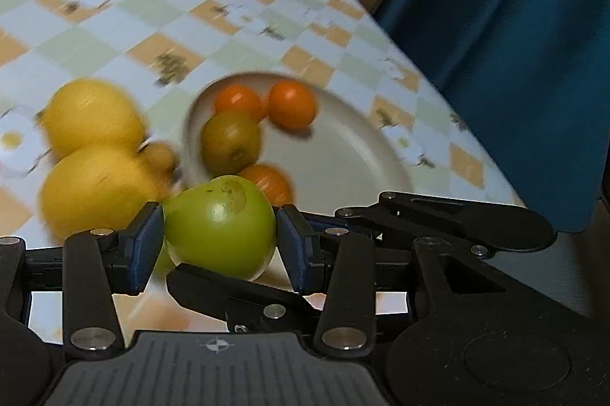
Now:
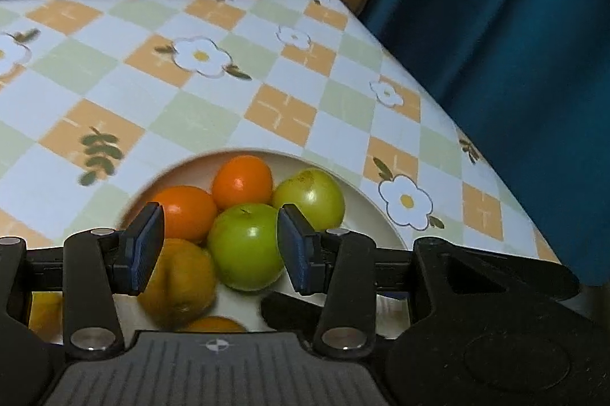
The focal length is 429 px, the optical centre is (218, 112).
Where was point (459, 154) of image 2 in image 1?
[449, 122]
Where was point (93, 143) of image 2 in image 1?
[167, 60]
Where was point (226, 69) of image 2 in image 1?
[265, 31]
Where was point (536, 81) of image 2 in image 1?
[519, 73]
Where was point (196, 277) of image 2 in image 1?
[252, 133]
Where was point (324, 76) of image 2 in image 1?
[341, 48]
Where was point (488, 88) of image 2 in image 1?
[478, 80]
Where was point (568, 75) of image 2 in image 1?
[546, 68]
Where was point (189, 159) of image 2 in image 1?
[243, 72]
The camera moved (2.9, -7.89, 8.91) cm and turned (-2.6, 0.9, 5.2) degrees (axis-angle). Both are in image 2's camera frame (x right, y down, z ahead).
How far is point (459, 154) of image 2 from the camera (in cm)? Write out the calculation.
Same point in image 1: (449, 122)
Lens distortion: too large to triangulate
Depth by eye ≈ 39.6 cm
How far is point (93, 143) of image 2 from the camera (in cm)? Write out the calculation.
Same point in image 1: (167, 60)
Lens distortion: small
Without the rotation = (167, 60) rotated by (2.6, -0.9, -5.2) degrees = (154, 45)
Shift in y = 45 − 143 = -98 px
Pixels from centre = 45 − 112 = -67 px
Depth = (focal length × move down − pixels from centre × move ahead) ÷ shift = (429 × (-7.89) − (-67) × 8.91) ÷ (-98) = (-3384.81 − (-596.97)) ÷ (-98) = -2787.84 ÷ (-98) = 28.4 cm
